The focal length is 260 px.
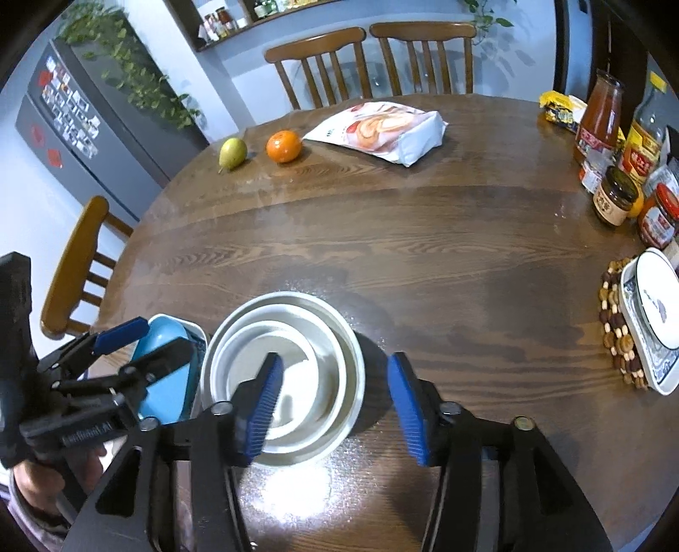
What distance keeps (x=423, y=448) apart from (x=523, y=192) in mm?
338

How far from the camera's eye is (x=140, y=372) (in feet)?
0.362

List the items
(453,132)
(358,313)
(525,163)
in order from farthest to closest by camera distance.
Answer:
(453,132) > (525,163) > (358,313)

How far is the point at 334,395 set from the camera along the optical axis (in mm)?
166

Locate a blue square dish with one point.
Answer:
(161,340)

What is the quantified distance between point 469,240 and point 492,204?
0.070m

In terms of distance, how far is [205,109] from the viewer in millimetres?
1017

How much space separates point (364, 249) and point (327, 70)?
1.085 m

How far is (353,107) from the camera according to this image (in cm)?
42.1

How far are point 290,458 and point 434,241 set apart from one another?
243 mm

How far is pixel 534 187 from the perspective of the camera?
0.851 ft

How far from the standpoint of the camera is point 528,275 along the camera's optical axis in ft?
0.708

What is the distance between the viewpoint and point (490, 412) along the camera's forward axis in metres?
0.175

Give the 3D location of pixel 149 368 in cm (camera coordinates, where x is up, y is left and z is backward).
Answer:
(-4.4, 10.6, -11.5)

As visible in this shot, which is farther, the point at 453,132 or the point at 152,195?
the point at 152,195

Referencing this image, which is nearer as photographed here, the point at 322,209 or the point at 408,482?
the point at 408,482

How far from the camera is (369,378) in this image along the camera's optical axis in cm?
21.8

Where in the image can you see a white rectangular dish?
[643, 338]

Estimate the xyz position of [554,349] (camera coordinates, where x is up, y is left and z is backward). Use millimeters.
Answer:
(-54, -203, -177)
